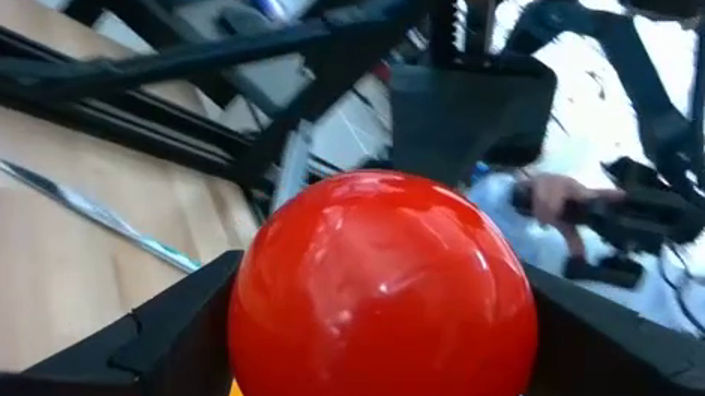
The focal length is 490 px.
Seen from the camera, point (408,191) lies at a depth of 8 cm.
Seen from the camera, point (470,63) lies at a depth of 18 cm.
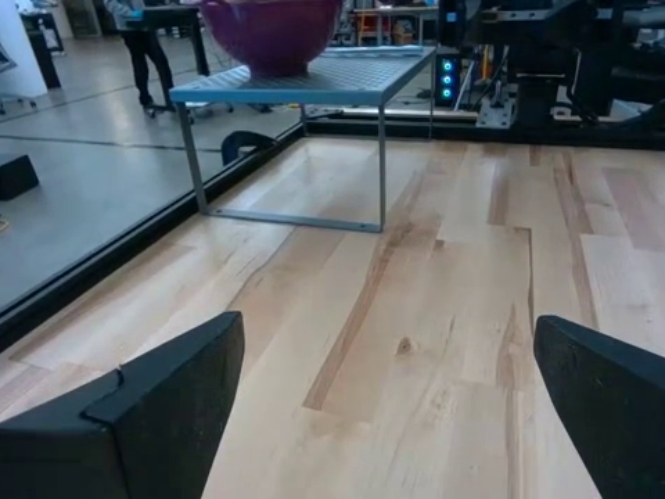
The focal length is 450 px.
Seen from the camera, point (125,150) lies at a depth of 276 cm.
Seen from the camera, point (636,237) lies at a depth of 51 cm.
